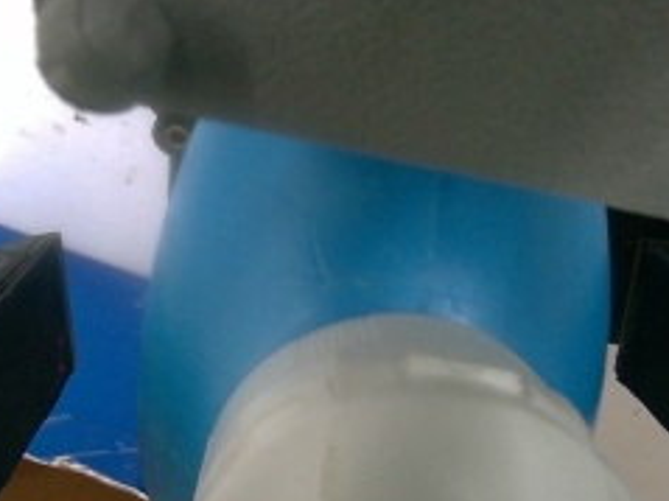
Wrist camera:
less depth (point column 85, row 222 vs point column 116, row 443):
point column 116, row 443
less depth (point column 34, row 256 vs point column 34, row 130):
point column 34, row 256
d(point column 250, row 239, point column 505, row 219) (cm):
3.1
